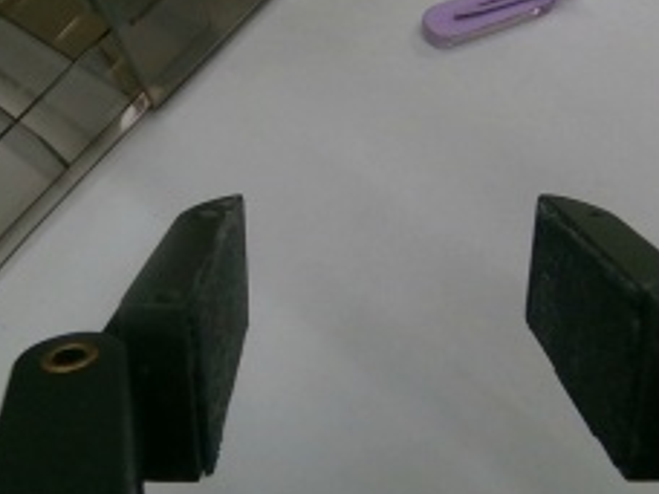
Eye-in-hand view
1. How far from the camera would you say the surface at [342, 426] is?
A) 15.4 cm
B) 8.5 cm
A
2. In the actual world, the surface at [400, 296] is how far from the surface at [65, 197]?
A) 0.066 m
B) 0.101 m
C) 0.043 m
B
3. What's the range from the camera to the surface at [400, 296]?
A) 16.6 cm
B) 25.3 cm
A
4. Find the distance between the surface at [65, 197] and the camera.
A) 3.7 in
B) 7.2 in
B
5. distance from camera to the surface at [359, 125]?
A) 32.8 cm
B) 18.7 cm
B
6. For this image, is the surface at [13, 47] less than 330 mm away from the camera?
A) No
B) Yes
B
